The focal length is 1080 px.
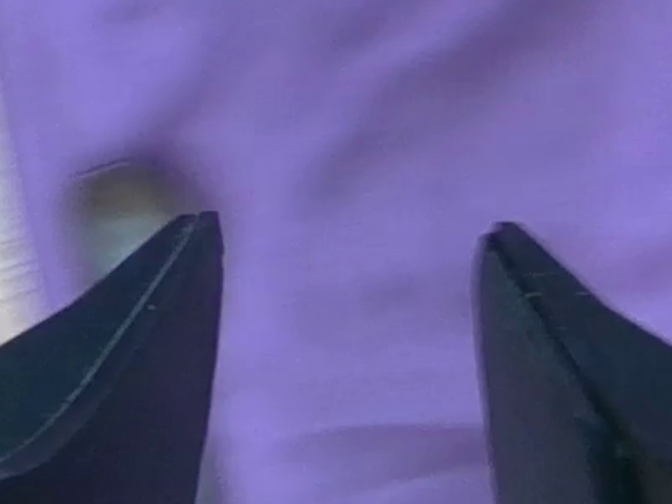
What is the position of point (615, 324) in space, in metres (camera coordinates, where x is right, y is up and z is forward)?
(0.026, -0.007, 0.103)

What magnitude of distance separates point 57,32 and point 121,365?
20.1 cm

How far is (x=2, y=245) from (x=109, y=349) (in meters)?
0.215

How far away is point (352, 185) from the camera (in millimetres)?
270

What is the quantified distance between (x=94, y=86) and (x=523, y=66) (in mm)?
110

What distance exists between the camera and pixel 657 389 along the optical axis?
87 millimetres

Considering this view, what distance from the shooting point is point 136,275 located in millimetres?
119

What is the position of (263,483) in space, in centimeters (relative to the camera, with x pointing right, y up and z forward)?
(-2.0, -6.2, 30.7)

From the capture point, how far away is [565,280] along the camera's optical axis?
117 millimetres

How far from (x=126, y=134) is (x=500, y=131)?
0.097 m

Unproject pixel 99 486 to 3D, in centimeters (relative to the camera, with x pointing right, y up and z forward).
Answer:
(-1.7, -1.7, 8.2)

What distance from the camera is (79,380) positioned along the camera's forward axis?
91mm

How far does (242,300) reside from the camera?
0.289 metres

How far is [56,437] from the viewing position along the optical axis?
7.7 cm

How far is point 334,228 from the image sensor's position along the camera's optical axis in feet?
0.901

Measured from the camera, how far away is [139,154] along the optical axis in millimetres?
281
